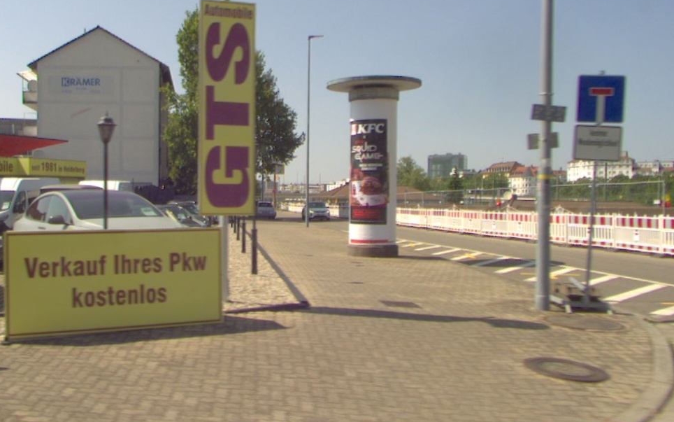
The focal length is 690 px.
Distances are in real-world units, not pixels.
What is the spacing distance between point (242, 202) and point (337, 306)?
5.80ft

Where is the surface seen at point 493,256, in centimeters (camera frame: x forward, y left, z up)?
(2092, -438, -125)

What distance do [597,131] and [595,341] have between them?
9.49 feet

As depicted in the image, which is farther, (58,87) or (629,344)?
(58,87)

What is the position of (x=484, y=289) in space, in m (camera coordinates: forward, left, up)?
(11.96, -2.36, -1.25)

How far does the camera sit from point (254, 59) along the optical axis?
869 centimetres

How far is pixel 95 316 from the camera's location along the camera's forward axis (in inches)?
274

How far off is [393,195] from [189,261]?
1093 cm

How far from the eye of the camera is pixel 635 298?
39.9 feet

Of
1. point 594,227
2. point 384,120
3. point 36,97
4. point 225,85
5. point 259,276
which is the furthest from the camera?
point 36,97

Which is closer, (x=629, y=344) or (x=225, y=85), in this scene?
(x=629, y=344)

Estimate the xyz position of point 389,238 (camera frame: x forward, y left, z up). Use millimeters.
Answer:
(17853, -1246, -668)

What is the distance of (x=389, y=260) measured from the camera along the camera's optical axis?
56.3 feet

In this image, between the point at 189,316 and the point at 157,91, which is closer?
the point at 189,316

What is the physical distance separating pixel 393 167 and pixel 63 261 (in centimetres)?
1201

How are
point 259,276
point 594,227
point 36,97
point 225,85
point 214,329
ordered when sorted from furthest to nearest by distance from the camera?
point 36,97
point 594,227
point 259,276
point 225,85
point 214,329

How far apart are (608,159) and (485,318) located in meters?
2.61

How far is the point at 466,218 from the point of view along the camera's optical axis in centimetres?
3236

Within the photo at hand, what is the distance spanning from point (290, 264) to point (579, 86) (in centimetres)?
701

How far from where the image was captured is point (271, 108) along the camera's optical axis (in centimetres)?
5600

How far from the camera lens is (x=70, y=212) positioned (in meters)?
10.6

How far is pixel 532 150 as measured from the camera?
385 inches

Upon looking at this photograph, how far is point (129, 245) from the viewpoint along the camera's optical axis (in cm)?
715
